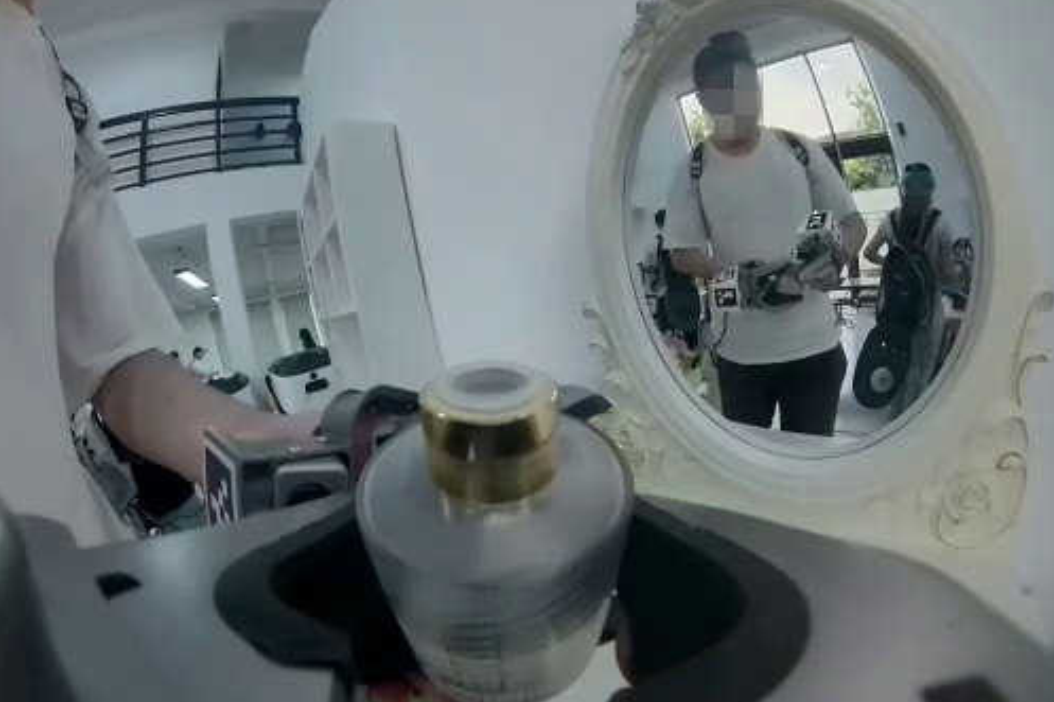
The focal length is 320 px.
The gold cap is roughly 2.6 cm across.
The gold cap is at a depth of 5.7 cm.
